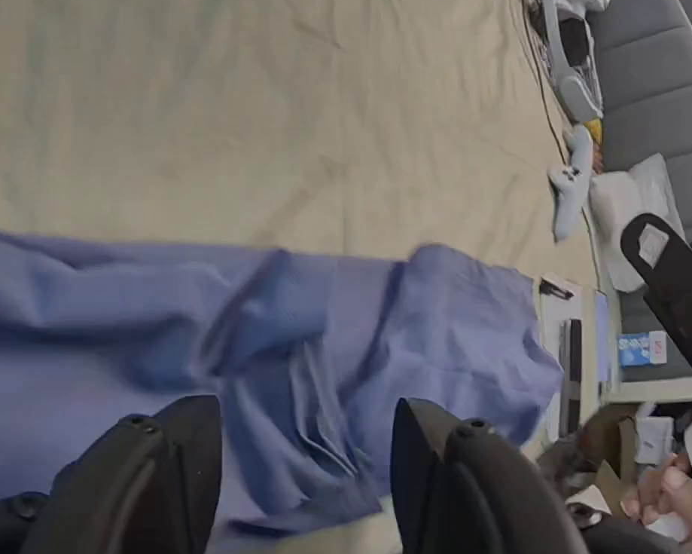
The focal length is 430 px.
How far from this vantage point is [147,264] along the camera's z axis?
166mm

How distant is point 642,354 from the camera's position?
0.77 metres

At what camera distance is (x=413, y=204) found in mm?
320

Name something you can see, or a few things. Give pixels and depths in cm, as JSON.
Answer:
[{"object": "blue short-sleeved shirt", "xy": [75, 350], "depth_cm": 14.4}]

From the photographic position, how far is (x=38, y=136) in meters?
0.14

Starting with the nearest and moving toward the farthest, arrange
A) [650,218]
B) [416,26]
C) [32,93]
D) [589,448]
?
[32,93]
[650,218]
[416,26]
[589,448]

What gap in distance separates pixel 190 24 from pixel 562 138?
2.290ft

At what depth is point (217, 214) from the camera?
201 mm

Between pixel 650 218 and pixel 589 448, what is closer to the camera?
pixel 650 218

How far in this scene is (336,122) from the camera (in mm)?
270

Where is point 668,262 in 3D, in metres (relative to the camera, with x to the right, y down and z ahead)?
(0.195, -0.003, 0.212)

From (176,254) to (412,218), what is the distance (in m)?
0.19

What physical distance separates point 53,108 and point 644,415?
2462mm

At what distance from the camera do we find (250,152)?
8.60 inches

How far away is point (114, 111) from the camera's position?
166mm

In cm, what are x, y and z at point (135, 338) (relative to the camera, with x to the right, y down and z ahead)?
(-8.4, 2.7, 15.8)

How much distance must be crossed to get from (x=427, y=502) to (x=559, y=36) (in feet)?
2.86

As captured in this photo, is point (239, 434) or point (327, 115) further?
point (327, 115)
